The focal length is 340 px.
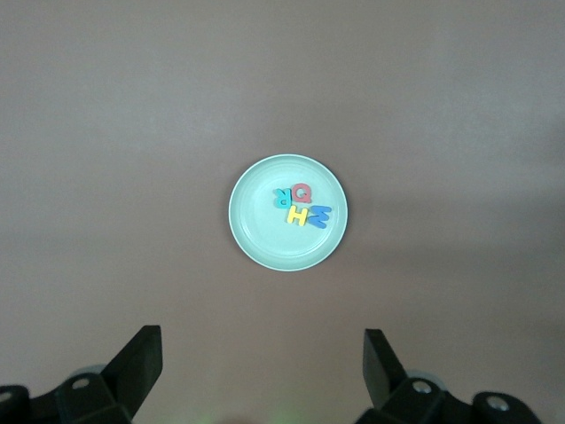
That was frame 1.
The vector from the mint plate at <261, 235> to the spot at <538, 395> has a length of 62.0 centimeters.
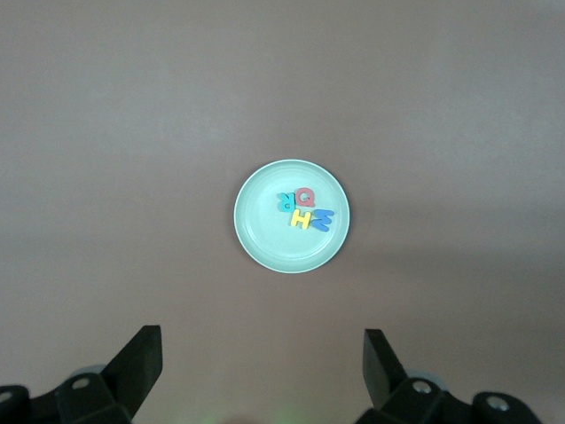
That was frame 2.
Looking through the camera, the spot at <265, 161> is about 60.6 centimeters away.
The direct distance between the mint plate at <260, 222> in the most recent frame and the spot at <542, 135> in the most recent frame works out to 51.2 centimeters.
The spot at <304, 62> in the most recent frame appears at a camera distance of 57.8 centimeters.
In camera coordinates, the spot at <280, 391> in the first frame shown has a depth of 66.3 centimeters.
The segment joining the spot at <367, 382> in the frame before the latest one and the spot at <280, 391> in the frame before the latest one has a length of 59.2 centimeters.
